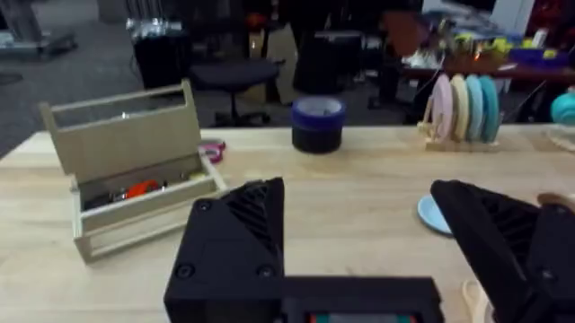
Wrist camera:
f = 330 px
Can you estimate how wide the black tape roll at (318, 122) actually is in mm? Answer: 87 mm
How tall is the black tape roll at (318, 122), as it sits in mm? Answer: 78 mm
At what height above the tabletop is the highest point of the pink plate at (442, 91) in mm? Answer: 122 mm
